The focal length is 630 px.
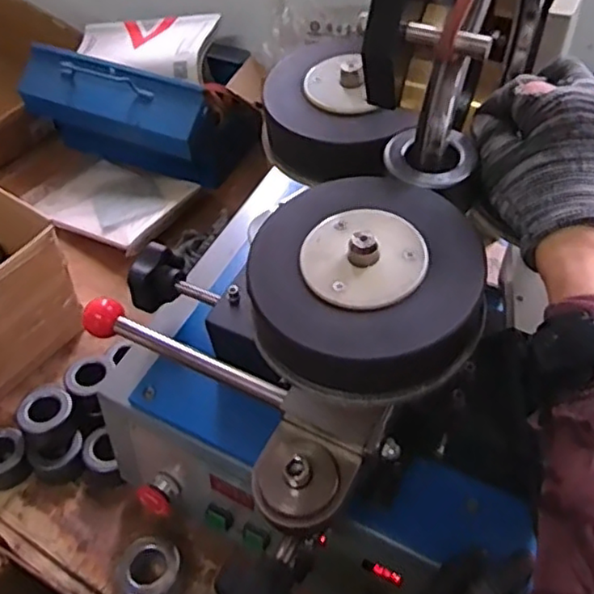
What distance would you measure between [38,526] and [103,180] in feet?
1.986

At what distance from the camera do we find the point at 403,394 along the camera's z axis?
0.346 m

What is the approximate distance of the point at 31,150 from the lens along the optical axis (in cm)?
119.3

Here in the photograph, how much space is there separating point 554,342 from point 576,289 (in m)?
0.031

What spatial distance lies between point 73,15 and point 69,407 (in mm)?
951

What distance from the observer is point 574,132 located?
0.332 m

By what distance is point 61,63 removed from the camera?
1030 millimetres

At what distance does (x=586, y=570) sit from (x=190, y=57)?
3.023 feet

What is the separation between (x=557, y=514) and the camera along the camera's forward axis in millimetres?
274

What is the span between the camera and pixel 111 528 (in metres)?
0.676

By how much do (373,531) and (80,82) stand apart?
2.818 ft

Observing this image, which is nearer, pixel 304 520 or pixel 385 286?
pixel 385 286

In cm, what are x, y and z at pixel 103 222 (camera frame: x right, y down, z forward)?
(-30.3, -11.7, 98.0)

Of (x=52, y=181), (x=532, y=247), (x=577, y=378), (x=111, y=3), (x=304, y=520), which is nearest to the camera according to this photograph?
(x=577, y=378)

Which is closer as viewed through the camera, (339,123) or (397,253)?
(397,253)

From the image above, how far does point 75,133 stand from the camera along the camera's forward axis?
119.9 cm

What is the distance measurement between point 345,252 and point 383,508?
251mm

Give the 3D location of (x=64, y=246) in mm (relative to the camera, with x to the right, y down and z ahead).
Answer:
(-367, -80, 985)

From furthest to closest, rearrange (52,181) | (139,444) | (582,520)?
(52,181) → (139,444) → (582,520)

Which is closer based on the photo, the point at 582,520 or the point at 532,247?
the point at 582,520

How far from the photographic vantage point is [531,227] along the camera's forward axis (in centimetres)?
33.4

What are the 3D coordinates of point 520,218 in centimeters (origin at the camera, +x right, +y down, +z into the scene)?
(12.2, -4.3, 34.4)

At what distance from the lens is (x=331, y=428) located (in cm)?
40.4
